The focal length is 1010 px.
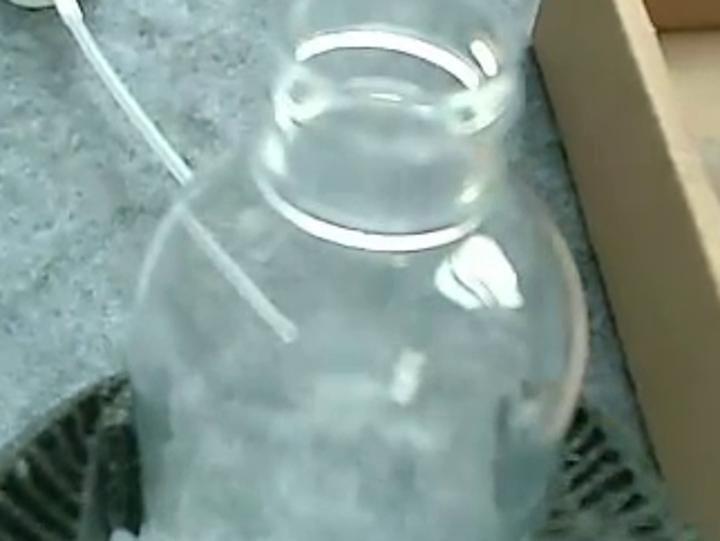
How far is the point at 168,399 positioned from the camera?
0.119 meters

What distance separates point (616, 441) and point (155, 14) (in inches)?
5.73

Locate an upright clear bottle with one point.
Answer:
(358,338)

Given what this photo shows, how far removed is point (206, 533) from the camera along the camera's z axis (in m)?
0.123

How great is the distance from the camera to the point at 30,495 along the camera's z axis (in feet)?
0.325

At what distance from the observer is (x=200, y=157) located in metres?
0.200

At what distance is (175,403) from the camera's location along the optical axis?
11.9 centimetres

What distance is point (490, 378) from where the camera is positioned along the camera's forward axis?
11.3cm

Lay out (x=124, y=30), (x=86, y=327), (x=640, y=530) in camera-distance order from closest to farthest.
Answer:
(x=640, y=530), (x=86, y=327), (x=124, y=30)

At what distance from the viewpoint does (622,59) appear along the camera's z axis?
0.176 meters

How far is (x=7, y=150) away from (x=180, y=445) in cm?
10.1

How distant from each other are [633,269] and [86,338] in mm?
99

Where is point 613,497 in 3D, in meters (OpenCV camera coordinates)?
(0.025, 0.023, 0.106)

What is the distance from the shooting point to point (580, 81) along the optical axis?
0.643ft

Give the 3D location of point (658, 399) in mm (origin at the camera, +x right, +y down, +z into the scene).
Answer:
(50, 22, 178)

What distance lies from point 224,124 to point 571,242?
0.073 m

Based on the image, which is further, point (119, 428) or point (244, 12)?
point (244, 12)

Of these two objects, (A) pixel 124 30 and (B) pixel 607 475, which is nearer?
(B) pixel 607 475
